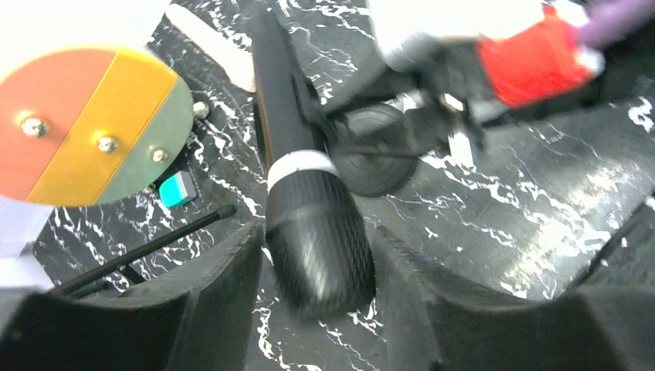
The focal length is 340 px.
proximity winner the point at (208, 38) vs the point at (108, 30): the point at (108, 30)
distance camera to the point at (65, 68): 0.323 meters
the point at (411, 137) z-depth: 0.150 meters
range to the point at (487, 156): 0.366 meters
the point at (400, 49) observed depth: 0.101 meters
